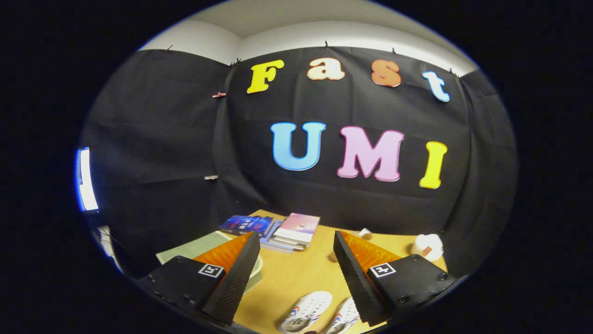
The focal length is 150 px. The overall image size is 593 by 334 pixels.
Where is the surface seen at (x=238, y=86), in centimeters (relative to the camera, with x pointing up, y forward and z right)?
(88.4, 105.4, -55.1)

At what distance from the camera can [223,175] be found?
3.696ft

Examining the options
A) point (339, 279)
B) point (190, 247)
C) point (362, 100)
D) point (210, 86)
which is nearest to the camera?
point (190, 247)

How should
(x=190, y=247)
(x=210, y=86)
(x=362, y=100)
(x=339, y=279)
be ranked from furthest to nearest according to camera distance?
(x=210, y=86)
(x=362, y=100)
(x=339, y=279)
(x=190, y=247)

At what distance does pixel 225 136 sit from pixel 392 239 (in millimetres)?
1450

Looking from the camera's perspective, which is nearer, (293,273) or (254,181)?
(293,273)

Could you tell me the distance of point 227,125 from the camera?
44.43 inches

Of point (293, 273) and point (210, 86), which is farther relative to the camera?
point (210, 86)

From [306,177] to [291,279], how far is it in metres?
0.659

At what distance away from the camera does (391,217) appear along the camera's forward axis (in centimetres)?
76.2

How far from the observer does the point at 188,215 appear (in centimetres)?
83.2

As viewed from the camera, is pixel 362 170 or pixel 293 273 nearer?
pixel 293 273

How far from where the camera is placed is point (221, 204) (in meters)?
1.094

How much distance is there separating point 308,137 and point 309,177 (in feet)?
0.907

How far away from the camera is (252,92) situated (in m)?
1.003

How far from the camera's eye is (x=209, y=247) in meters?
0.398

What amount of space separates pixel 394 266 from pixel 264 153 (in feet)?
3.366

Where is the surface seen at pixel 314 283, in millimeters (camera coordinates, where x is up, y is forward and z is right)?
(-446, 398, 49)

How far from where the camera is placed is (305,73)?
0.827m

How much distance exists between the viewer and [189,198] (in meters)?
0.874

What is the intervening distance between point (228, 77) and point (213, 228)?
63.14 inches

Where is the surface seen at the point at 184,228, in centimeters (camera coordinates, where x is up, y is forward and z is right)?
(-45.0, 78.1, -82.9)

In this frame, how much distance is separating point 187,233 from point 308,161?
105.8cm
